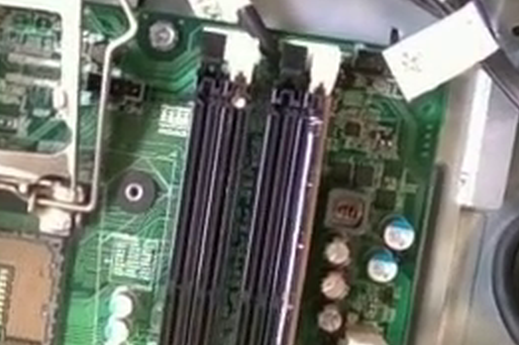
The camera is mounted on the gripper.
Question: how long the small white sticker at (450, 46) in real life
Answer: Roughly 24 mm.

